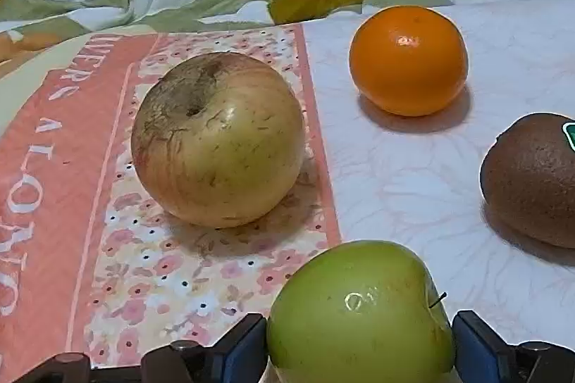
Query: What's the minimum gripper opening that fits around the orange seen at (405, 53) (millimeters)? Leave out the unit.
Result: 57
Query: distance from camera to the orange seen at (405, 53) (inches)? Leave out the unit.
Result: 9.3
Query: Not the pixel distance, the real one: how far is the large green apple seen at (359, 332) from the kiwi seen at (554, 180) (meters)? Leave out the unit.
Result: 0.096
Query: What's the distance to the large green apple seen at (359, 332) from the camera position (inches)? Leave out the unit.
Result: 5.1
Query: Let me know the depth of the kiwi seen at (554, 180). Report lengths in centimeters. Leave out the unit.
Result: 18.0
